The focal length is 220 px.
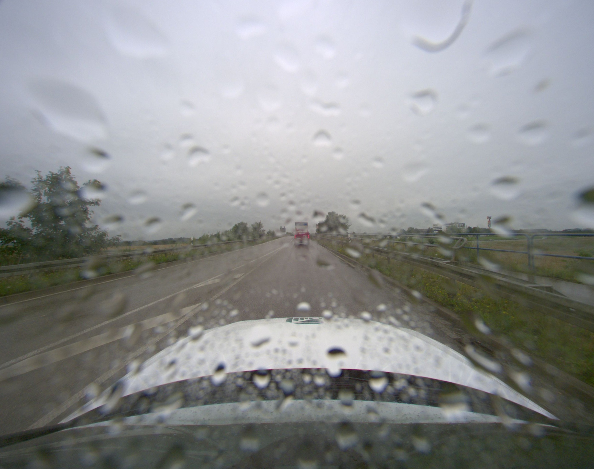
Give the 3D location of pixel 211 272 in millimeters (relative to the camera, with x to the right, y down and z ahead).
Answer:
(-3691, 1596, 9133)

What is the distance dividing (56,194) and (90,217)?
265cm

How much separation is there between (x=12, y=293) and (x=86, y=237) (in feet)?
25.7

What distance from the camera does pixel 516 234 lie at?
7281 millimetres

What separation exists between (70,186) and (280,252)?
12.1 m

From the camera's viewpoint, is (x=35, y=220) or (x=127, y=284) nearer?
(x=127, y=284)

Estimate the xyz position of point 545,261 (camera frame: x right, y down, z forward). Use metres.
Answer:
(7.72, 0.87, 7.01)

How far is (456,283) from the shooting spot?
17.1 feet

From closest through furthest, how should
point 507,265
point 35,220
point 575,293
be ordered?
point 575,293
point 507,265
point 35,220

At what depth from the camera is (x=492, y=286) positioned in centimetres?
379

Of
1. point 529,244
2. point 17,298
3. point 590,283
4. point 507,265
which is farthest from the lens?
point 507,265

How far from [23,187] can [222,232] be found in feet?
87.9

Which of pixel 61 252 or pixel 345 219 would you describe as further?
pixel 345 219

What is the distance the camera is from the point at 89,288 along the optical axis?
7.03 meters

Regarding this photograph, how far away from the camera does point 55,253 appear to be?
10404 millimetres

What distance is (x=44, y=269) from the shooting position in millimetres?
6966

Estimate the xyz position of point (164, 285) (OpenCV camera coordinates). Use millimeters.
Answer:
(-4246, 1612, 6903)

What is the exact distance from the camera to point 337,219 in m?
54.5

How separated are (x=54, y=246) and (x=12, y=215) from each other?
91.7 inches

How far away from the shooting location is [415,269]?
7.42 metres

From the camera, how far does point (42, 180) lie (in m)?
10.1

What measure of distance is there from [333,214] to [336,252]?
4797cm

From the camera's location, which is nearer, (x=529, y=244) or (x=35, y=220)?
(x=529, y=244)
